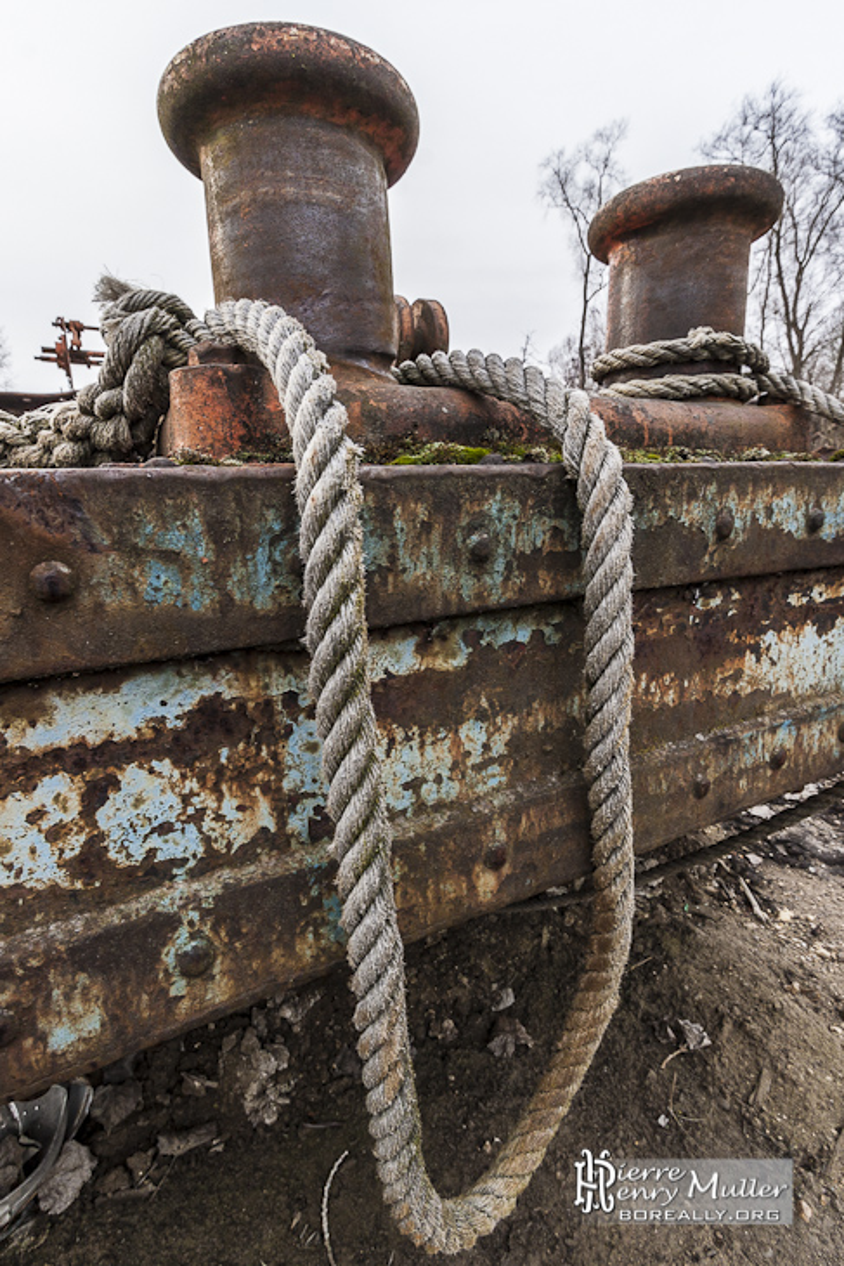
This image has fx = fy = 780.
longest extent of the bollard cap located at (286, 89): 28.0 cm
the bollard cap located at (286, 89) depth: 85.5 cm
